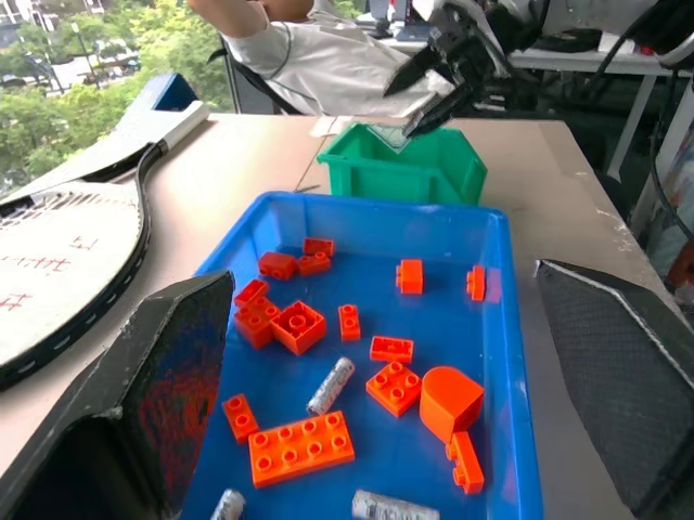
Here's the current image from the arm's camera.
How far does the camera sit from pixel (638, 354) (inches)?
2.5 in
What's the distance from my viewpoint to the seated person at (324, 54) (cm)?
96.6 cm
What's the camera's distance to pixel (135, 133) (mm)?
682 mm
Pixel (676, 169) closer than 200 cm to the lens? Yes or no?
yes
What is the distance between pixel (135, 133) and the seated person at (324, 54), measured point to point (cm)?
48.9 cm
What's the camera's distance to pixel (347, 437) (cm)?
25.5 cm
